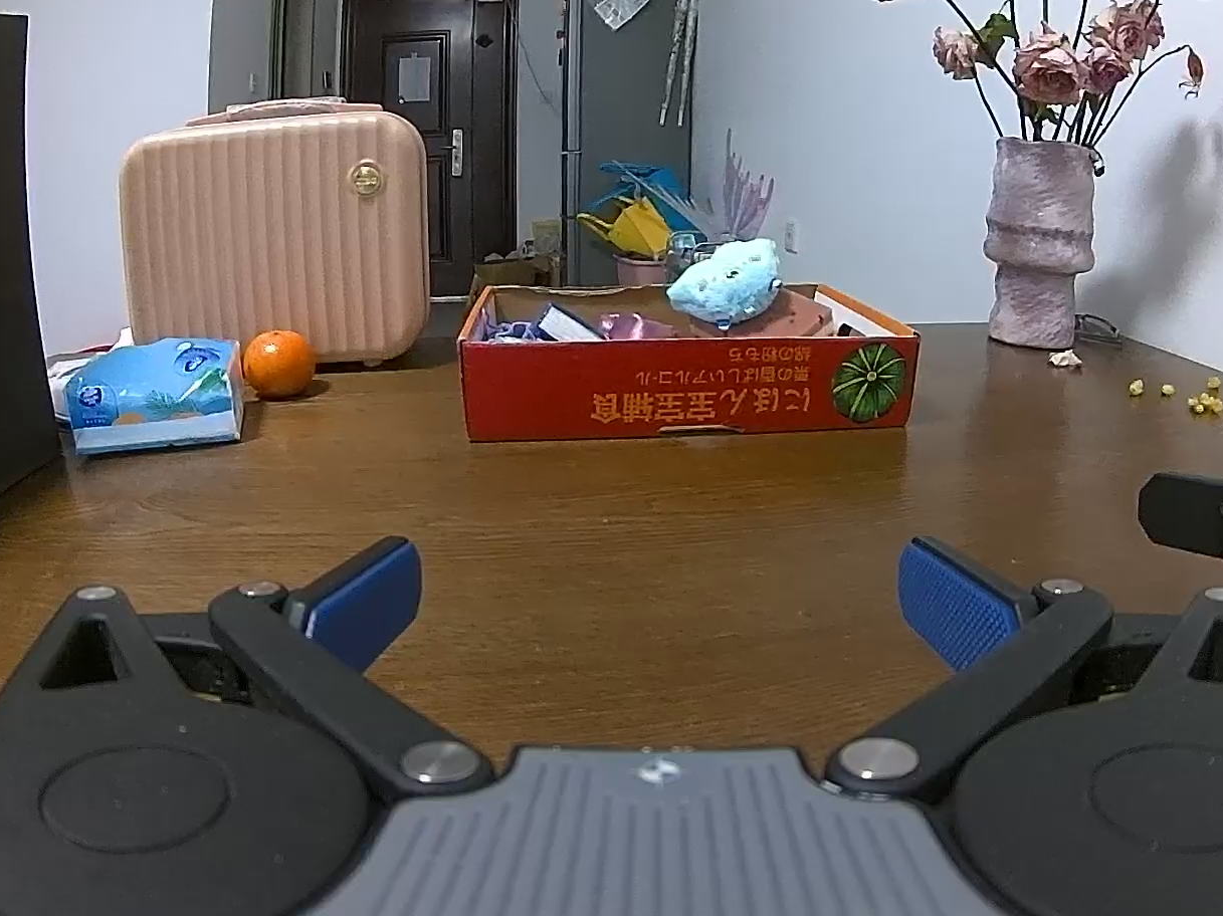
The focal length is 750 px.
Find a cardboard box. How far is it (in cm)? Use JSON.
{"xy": [842, 382], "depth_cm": 52.5}
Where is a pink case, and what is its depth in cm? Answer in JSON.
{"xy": [283, 214], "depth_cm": 60.2}
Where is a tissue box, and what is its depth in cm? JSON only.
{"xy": [172, 391], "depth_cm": 44.7}
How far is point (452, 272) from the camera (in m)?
4.89
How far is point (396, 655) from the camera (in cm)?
27.5
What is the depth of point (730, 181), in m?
2.72
